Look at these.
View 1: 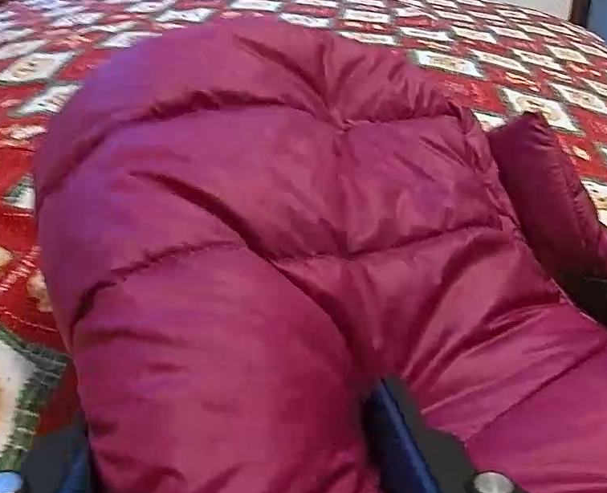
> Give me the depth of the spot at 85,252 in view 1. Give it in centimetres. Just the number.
10.6
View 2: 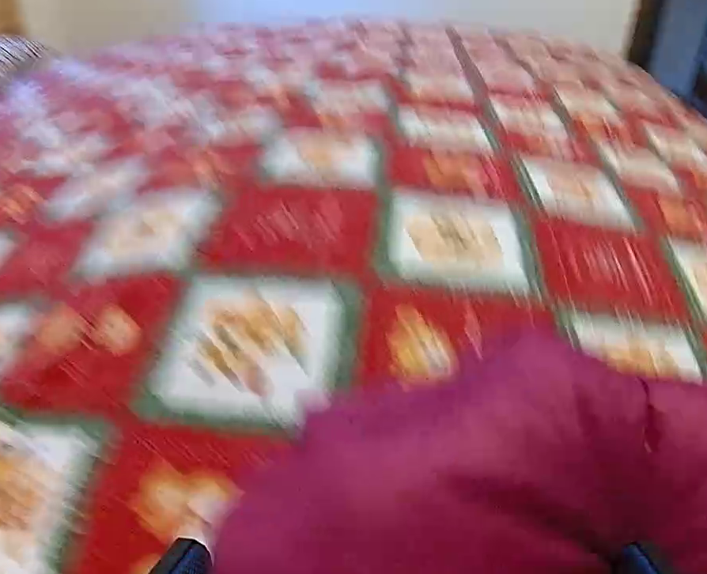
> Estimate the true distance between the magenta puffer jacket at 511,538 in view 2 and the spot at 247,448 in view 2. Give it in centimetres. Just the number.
11.5
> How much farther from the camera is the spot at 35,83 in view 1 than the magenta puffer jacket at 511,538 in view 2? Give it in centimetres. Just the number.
36.2
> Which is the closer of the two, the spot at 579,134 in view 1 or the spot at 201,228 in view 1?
spot at 201,228 in view 1
